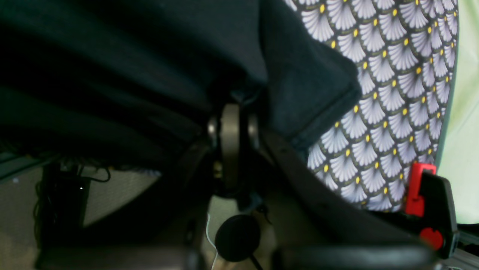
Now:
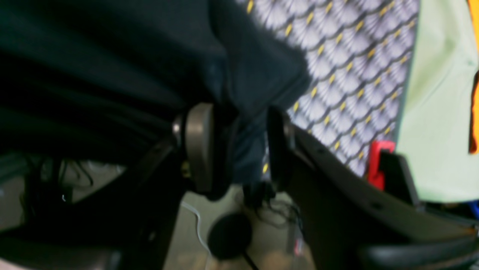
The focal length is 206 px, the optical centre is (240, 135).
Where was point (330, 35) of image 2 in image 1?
[377, 50]
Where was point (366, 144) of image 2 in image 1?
[407, 166]
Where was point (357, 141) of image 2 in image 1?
[398, 162]
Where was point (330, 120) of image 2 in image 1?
[370, 139]
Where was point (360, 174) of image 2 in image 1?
[399, 197]
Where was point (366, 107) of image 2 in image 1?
[409, 126]
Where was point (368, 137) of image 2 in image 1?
[409, 158]
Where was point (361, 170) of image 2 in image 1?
[401, 193]
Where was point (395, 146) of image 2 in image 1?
[436, 169]
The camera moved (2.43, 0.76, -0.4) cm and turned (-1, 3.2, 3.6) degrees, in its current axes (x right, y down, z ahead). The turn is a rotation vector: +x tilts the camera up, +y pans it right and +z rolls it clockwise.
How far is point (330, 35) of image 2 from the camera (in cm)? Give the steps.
Match in image 1: (377, 50)
Lens distortion: small
Without the rotation = (377, 50) rotated by (1, -3.2, -3.6) degrees = (356, 41)
Disparity in x = 356 - 330 = 26 px
Pixels from centre = 356 - 240 = 116 px
Depth = (focal length · move right - pixels from centre · move ahead) / disparity = (206 · 2.43 - 116 · (-0.4)) / 26 = (500.58 - (-46.4)) / 26 = 546.98 / 26 = 21.0 cm
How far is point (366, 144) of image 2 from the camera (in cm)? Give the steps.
Match in image 1: (407, 166)
Lens distortion: small
Without the rotation = (407, 166) rotated by (1, -3.2, -3.6) degrees = (390, 151)
Disparity in x = 390 - 366 = 24 px
Pixels from centre = 390 - 240 = 150 px
Depth = (focal length · move right - pixels from centre · move ahead) / disparity = (206 · 2.43 - 150 · (-0.4)) / 24 = (500.58 - (-60)) / 24 = 560.58 / 24 = 23.4 cm
